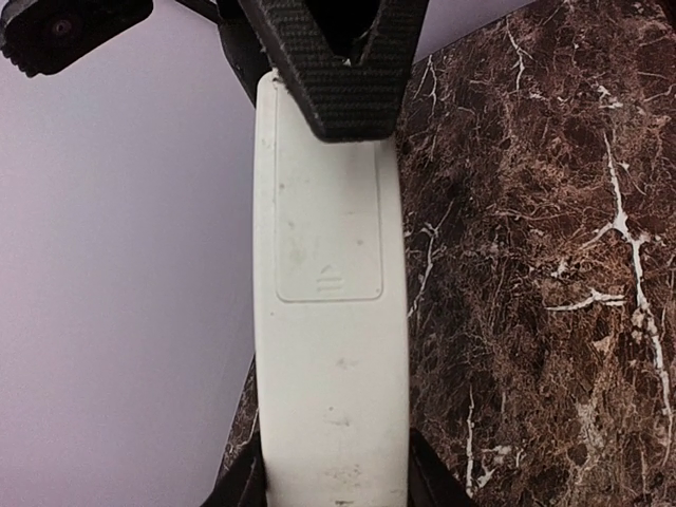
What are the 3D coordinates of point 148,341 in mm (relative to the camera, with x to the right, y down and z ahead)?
(-328, 157, 590)

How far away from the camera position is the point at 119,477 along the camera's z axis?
51.5 cm

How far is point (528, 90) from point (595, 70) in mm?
94

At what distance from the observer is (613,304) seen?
0.220 meters

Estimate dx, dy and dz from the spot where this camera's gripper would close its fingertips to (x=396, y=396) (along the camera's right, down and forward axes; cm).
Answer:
(1.3, -2.2, -1.5)

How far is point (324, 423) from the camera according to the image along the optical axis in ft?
0.250

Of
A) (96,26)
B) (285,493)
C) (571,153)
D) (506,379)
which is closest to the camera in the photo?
(285,493)

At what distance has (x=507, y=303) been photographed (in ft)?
0.997

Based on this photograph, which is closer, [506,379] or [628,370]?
[628,370]

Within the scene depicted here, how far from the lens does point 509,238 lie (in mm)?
329

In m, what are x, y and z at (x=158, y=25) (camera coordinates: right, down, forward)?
(-0.381, -0.512, 0.637)

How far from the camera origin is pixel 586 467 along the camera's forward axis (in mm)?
183

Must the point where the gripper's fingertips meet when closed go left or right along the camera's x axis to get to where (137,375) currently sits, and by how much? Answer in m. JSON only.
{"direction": "left", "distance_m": 0.350}

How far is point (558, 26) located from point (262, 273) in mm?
533

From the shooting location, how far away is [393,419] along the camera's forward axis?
77 mm

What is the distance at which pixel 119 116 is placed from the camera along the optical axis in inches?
23.22

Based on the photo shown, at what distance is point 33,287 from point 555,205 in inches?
29.84

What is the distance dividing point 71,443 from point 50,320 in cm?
22.8

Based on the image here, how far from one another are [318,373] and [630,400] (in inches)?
9.85

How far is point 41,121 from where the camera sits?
49.9 cm

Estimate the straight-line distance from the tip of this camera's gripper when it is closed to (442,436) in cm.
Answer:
25.4

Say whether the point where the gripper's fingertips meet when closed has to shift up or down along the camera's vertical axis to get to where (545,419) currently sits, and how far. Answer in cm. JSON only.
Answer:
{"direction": "down", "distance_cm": 7.5}

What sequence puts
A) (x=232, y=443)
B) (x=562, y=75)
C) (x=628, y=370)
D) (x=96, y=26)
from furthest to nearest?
(x=232, y=443)
(x=562, y=75)
(x=628, y=370)
(x=96, y=26)

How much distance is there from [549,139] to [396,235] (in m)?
0.349

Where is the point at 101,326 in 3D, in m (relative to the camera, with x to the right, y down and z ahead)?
(-0.402, 0.127, 0.546)

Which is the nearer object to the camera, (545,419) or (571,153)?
(545,419)

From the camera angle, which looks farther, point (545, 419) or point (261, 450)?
point (545, 419)
